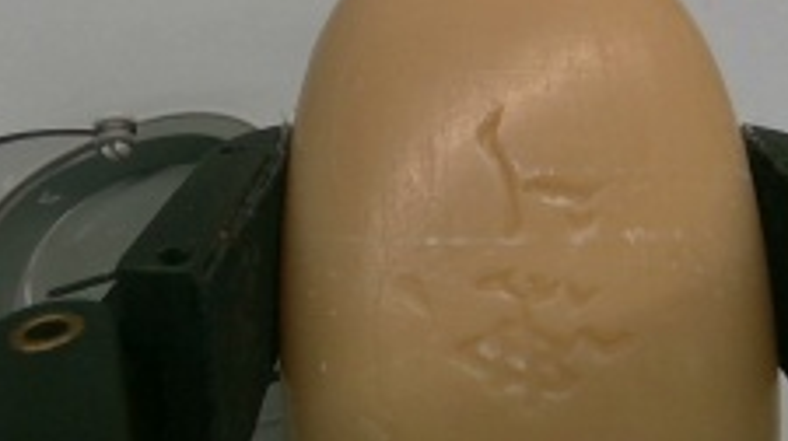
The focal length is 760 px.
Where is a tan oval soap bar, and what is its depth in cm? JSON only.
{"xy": [530, 334], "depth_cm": 7.5}
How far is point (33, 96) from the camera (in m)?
0.23
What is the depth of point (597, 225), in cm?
7.9
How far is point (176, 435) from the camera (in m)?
0.07
